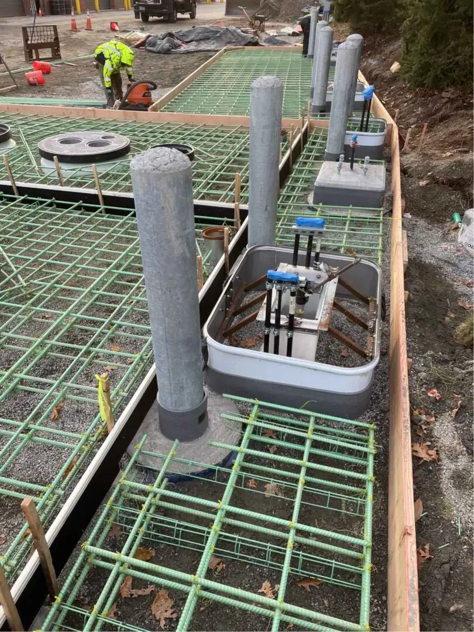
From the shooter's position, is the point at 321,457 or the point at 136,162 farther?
the point at 321,457

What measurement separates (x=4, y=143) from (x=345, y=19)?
19.0 m

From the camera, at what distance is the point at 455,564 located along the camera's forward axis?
3.68m

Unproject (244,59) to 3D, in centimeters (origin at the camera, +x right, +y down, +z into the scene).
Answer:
(31, -1094, 1988)

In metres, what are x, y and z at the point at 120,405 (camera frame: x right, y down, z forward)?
(-1.15, 0.89, 4.60)

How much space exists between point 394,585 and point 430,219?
24.9 ft

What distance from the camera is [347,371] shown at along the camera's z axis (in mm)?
4043

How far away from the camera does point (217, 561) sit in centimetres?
347

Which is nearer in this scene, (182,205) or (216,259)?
(182,205)

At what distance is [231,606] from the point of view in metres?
3.26

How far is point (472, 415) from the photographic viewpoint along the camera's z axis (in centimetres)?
499

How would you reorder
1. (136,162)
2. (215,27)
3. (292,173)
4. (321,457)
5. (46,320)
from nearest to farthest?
(136,162)
(321,457)
(46,320)
(292,173)
(215,27)

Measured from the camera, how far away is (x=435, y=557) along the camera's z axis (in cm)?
371

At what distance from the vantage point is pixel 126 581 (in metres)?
3.32

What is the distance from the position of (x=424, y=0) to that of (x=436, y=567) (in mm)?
14346

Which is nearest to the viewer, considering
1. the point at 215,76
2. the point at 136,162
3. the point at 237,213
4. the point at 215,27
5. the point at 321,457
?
the point at 136,162

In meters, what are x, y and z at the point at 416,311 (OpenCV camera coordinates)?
(2.53, -0.07, 6.57)

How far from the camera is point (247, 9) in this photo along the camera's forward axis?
130 ft

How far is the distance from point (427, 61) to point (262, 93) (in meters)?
11.5

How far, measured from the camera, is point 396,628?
282cm

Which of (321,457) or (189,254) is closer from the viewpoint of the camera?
(189,254)

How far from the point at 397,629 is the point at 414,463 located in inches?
74.5

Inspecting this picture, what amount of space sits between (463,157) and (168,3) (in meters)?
29.1
